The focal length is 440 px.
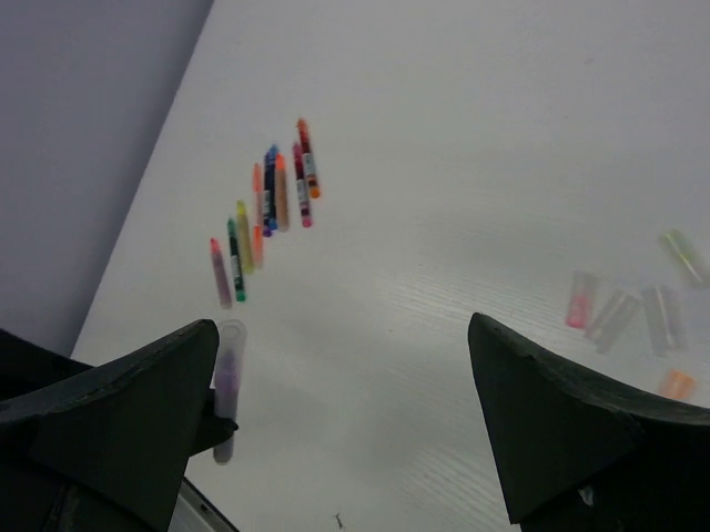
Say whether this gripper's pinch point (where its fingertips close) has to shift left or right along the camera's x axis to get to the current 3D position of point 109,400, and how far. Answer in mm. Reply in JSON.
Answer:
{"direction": "left", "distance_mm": 43}

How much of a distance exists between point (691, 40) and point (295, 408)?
438 mm

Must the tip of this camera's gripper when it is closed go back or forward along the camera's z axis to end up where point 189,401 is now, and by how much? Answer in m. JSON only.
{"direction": "back", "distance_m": 0.026}

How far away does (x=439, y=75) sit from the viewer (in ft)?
1.423

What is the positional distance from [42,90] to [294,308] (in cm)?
52.2

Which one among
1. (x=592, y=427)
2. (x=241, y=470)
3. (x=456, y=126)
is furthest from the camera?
(x=241, y=470)

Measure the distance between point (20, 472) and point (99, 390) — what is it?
2.3 cm

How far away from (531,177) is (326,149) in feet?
0.777

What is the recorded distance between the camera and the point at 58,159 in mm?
665

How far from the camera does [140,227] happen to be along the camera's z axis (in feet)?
2.266

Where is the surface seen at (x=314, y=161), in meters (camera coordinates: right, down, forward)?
(-0.049, -0.124, 0.503)

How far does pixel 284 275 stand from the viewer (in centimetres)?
48.2

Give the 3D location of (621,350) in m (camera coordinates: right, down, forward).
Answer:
(0.174, 0.054, 0.286)

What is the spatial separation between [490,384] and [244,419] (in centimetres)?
38.7

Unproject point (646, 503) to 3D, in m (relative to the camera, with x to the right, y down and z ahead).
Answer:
(0.041, 0.033, 0.061)

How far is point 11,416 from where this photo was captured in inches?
2.75

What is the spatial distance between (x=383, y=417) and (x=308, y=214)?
9.07 inches

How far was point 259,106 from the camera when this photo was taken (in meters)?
0.595

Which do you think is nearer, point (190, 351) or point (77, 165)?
point (190, 351)

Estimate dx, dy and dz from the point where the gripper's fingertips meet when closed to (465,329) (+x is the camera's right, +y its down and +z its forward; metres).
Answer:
(0.092, 0.029, 0.201)

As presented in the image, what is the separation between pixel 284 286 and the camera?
478 millimetres

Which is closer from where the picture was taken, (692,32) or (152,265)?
(692,32)

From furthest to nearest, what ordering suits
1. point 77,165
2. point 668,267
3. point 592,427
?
point 77,165, point 668,267, point 592,427

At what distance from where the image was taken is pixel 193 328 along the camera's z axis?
0.424 ft

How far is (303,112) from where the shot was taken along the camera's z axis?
21.18 inches

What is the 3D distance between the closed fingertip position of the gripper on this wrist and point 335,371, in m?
0.271

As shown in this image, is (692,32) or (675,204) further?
(692,32)
